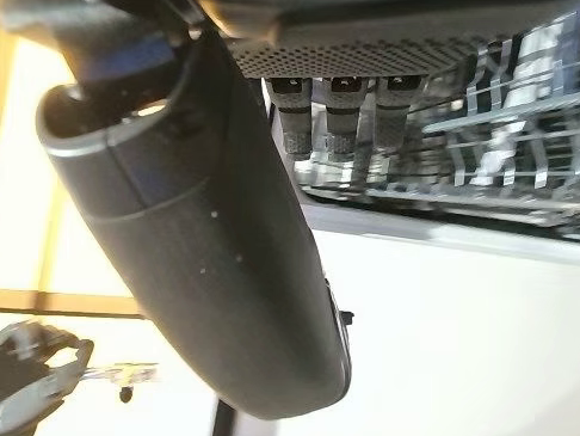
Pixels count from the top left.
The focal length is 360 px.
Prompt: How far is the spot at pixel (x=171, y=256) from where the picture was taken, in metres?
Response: About 0.06 metres.

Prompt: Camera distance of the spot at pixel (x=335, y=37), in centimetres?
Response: About 6 centimetres.

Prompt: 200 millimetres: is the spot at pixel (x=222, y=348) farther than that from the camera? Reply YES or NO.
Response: NO.

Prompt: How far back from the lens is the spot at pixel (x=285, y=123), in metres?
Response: About 0.16 metres.

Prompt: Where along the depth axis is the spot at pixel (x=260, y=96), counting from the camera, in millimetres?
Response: About 156 millimetres.

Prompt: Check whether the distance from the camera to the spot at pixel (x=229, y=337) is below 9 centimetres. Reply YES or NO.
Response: YES.

